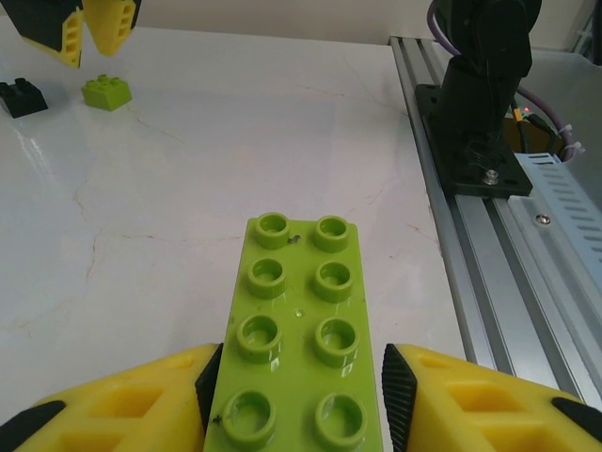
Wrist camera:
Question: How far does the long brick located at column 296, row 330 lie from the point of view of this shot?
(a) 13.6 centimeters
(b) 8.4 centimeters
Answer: b

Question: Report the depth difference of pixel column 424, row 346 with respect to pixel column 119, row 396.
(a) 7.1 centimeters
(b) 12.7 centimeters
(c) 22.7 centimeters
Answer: b

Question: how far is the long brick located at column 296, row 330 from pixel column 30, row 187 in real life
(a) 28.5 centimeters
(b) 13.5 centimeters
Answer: a

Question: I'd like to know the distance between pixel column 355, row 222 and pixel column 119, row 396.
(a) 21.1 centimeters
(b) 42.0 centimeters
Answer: a

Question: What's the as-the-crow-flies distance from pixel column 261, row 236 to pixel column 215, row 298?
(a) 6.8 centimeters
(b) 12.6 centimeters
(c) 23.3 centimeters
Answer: b

